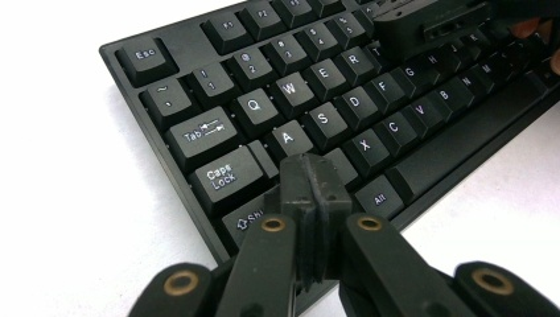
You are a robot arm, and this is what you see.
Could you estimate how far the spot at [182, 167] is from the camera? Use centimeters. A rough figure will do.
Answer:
approx. 11 centimeters
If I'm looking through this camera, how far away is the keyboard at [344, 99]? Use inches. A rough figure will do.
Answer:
approx. 5 inches
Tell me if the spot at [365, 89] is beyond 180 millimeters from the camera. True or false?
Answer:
false
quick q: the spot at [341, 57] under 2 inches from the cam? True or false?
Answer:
false
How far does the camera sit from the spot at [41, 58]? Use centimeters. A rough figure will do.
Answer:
approx. 13 centimeters
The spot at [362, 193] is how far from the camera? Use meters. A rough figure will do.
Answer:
approx. 0.11 meters
